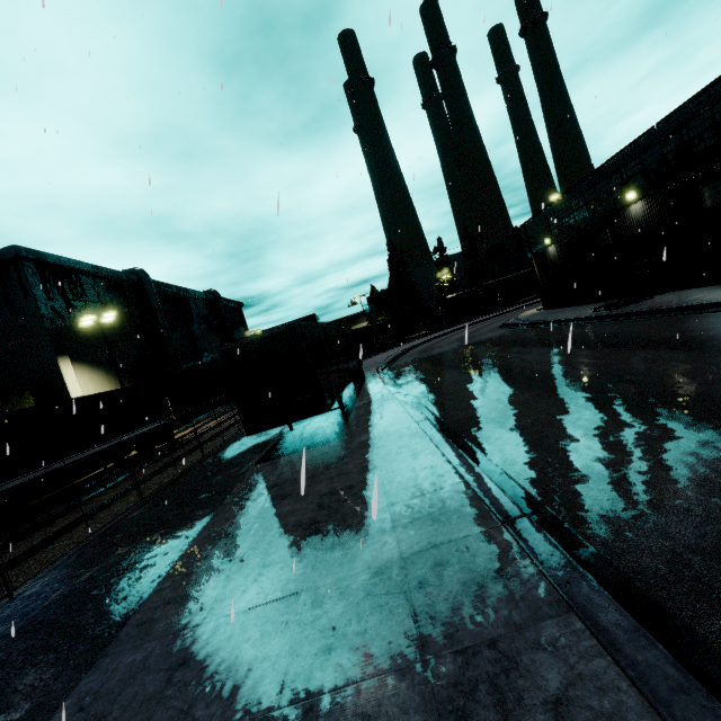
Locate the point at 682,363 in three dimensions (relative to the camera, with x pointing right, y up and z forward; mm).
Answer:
(7639, -67, 8562)

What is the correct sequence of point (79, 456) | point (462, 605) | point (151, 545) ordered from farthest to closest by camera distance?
point (79, 456) → point (151, 545) → point (462, 605)

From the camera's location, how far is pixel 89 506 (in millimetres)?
12516

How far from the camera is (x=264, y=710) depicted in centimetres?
292

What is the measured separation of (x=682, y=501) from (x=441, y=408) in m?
7.52

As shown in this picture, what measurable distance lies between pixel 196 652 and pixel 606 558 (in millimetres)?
4335

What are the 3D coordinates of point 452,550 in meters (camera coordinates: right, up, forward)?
(1.05, -2.17, 4.13)

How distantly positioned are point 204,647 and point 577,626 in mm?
3658

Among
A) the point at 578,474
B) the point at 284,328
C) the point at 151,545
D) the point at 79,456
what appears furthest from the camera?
the point at 79,456

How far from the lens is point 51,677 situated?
4855 millimetres

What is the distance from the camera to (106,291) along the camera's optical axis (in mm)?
32562

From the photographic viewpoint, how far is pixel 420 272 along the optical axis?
75.0 meters

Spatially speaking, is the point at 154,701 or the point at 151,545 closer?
the point at 154,701

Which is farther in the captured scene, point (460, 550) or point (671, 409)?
point (671, 409)

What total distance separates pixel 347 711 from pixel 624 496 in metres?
3.97

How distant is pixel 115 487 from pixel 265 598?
13.3 m

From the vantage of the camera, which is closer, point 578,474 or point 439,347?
point 578,474

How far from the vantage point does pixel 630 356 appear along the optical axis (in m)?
10.5

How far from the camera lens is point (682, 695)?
2135 mm

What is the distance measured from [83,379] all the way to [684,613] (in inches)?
1327

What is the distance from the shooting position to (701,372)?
7.65 m

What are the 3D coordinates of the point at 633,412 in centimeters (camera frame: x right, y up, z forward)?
(513, -98, 677)

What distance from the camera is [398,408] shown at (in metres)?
12.3
